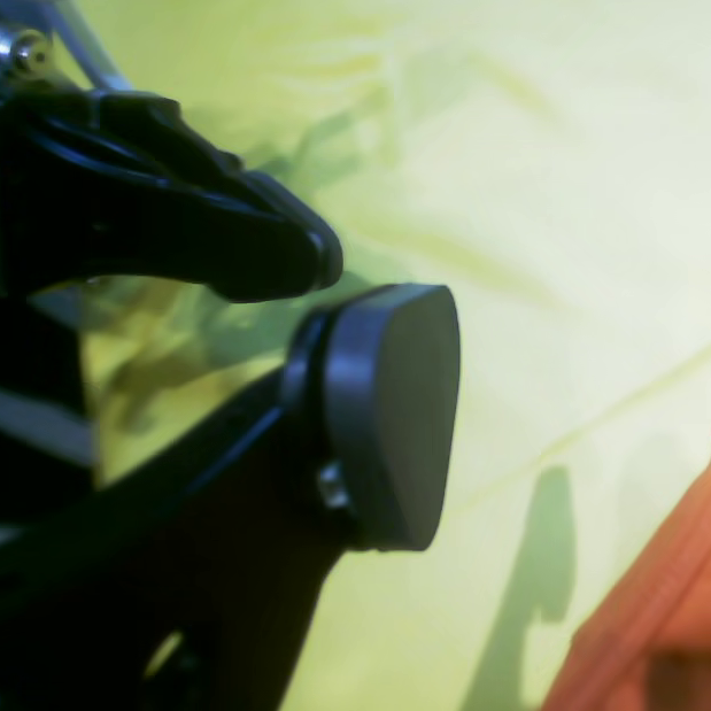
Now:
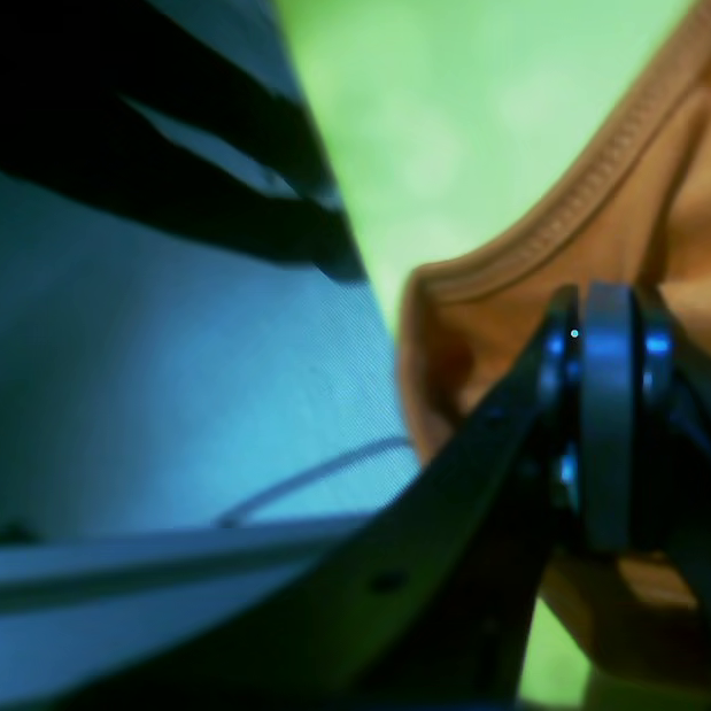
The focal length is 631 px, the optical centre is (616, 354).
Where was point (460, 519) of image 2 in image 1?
on the gripper
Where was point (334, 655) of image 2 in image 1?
on the gripper
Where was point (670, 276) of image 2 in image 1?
out of view
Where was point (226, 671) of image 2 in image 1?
on the gripper
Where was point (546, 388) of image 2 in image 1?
on the gripper
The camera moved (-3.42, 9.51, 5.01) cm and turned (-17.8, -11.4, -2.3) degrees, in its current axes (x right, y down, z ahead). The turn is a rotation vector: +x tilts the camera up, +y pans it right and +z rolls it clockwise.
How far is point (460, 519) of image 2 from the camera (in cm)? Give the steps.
Match in image 1: it moves with the camera, so can't triangulate
Depth ~ 6.5 cm
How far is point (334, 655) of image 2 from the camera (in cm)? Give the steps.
Match in image 1: it moves with the camera, so can't triangulate
Depth ~ 4.8 cm
